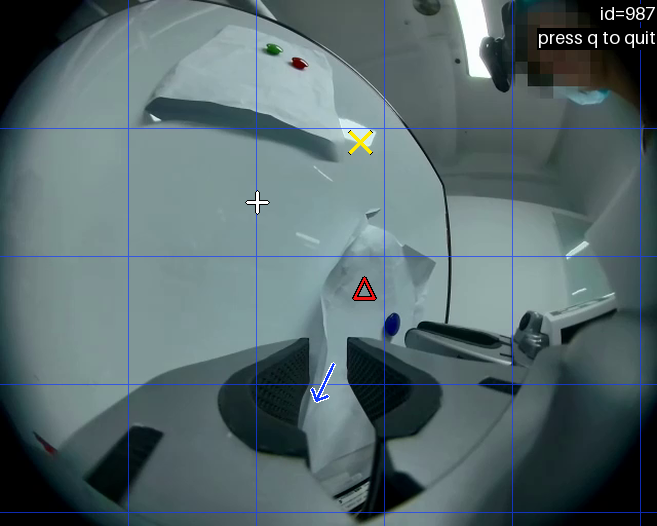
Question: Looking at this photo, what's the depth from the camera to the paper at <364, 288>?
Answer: 16.0 cm

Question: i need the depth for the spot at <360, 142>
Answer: 19.1 cm

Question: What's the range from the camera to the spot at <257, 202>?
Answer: 10.4 cm

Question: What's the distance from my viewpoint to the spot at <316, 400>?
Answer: 11.0 cm

